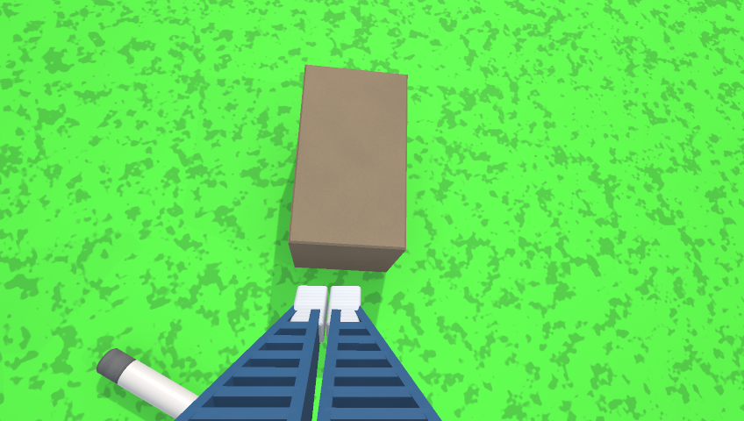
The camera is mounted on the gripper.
To line the gripper up with the spot at pixel (x=211, y=330), it needs to move 6 cm left.
Before approaching the box located at (x=350, y=170), the arm must first move 0 cm right and 1 cm up.
The side-to-side move that centers the gripper on the spot at pixel (x=608, y=136) is 16 cm right.
In tool coordinates, the vertical delta from the gripper's pointing axis to the spot at pixel (x=211, y=330) is 6 cm down.
Measured against the claw, the spot at pixel (x=12, y=203) lies left.
The box located at (x=350, y=170) appears at a camera distance of 18 cm.
